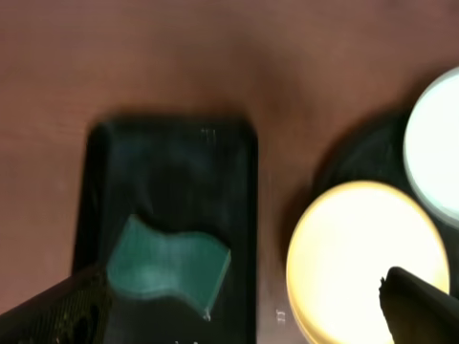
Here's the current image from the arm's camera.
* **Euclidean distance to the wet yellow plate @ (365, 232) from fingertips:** 29.5 cm
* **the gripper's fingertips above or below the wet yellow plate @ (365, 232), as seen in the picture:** below
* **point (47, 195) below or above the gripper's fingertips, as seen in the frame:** above
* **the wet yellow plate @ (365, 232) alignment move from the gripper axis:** right by 13.7 cm and down by 14.5 cm
